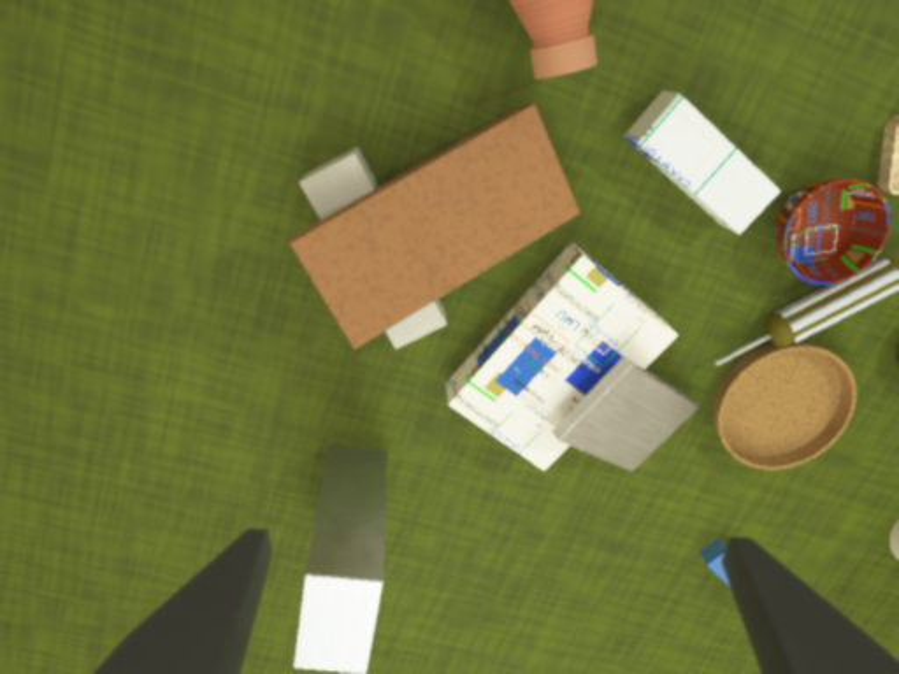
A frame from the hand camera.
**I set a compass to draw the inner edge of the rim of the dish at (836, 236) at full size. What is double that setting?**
Approx. 5.6cm.

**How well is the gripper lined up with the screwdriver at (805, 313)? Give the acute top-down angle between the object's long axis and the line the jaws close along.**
Approx. 31 deg.

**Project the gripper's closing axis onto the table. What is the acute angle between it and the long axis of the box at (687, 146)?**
Approx. 38 deg.

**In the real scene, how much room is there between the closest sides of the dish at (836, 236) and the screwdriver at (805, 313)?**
Approx. 0.8cm.

